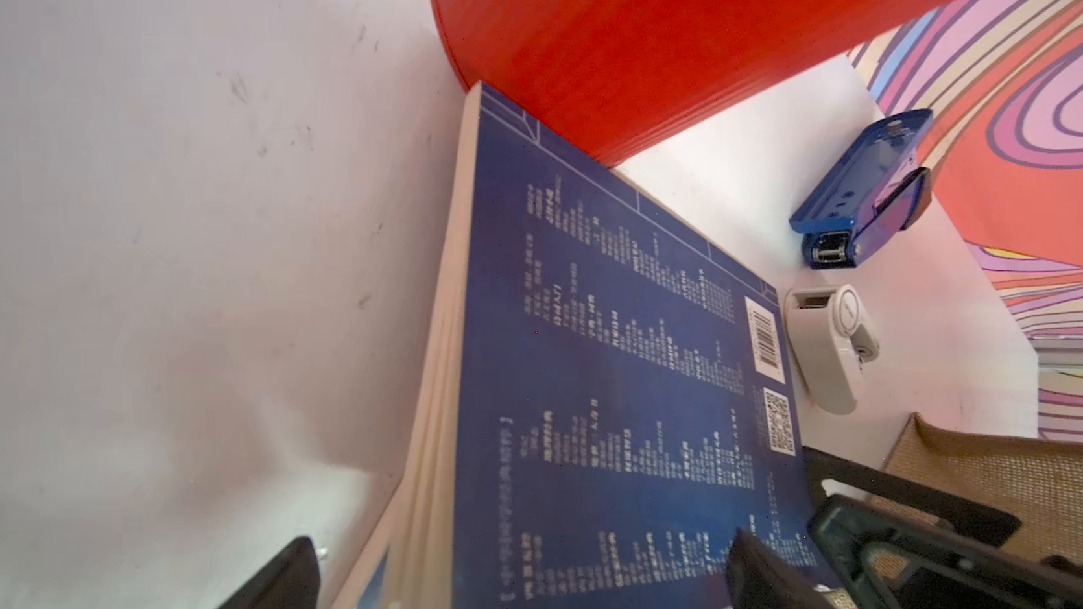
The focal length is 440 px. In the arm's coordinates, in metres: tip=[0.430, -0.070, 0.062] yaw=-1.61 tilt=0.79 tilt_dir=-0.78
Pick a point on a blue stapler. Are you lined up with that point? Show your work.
Blue stapler: at (865, 196)
Going straight down, the gripper lands at: (519, 561)
Offset right in the image ≈ 0.248 m
Offset up in the image ≈ 0.126 m
Image right, in the arm's axes = (cos(yaw), sin(yaw)) = (cos(-1.61), sin(-1.61)) = (-0.039, -0.999)
Image up, in the arm's axes = (-sin(yaw), cos(yaw)) = (0.999, -0.039)
Move = offset right × image right + offset up × image up = 0.248 × (-0.039, -0.999) + 0.126 × (0.999, -0.039) = (0.116, -0.253) m
New position = tip + move = (0.430, -0.070) + (0.116, -0.253) = (0.546, -0.323) m
Length of the move = √(0.116² + (-0.253)²) = 0.278 m
Lined up (within 0.02 m)? 0.278 ≥ 0.02, so no
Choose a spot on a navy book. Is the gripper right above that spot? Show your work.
Navy book: at (603, 369)
Going straight down, the gripper lands at: (519, 561)
Offset right in the image ≈ 0.036 m
Offset up in the image ≈ 0.037 m
Image right, in the arm's axes = (cos(yaw), sin(yaw)) = (cos(-1.61), sin(-1.61)) = (-0.039, -0.999)
Image up, in the arm's axes = (-sin(yaw), cos(yaw)) = (0.999, -0.039)
Move = offset right × image right + offset up × image up = 0.036 × (-0.039, -0.999) + 0.037 × (0.999, -0.039) = (0.036, -0.037) m
New position = tip + move = (0.430, -0.070) + (0.036, -0.037) = (0.466, -0.107) m
Length of the move = √(0.036² + (-0.037)²) = 0.052 m
Lined up (within 0.02 m)? 0.052 ≥ 0.02, so no
